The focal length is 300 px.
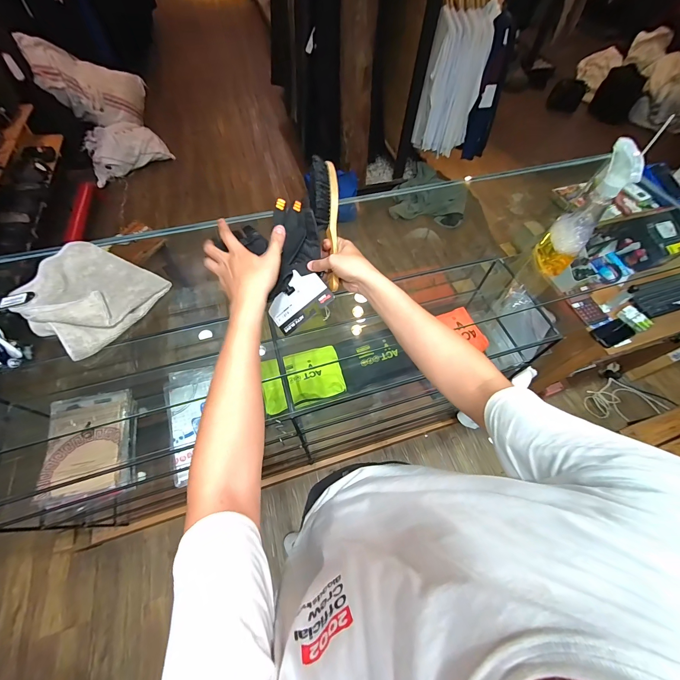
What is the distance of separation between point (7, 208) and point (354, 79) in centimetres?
215.2

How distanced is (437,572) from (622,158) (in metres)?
0.61

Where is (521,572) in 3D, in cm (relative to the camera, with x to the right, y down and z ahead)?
(11.8, 15.0, 19.1)

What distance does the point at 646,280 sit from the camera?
1.06 meters

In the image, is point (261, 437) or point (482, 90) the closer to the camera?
point (261, 437)

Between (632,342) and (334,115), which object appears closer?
(632,342)

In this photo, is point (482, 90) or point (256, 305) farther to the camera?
point (482, 90)

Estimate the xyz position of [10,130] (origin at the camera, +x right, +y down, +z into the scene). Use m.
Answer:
(-1.953, -1.242, 1.752)

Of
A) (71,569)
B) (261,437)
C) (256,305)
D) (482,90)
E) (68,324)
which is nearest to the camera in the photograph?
(261,437)

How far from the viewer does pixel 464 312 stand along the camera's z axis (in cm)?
124.6

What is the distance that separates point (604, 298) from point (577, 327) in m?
0.14

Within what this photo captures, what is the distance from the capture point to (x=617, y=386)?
1.69 metres

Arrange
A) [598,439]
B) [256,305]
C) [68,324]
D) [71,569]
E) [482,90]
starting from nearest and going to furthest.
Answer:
[598,439] < [256,305] < [68,324] < [71,569] < [482,90]

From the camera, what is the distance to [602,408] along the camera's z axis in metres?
1.61

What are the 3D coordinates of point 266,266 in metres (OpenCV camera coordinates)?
(-0.108, -0.107, 0.432)

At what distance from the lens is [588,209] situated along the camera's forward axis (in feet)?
1.64

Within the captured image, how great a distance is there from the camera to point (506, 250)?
115.8 centimetres

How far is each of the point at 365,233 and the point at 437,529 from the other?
2470mm

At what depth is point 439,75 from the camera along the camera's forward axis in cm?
188.5

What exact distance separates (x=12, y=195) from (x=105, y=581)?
6.761ft

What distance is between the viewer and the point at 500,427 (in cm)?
35.3

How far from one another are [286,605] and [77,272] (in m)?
0.61

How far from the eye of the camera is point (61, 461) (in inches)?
34.35
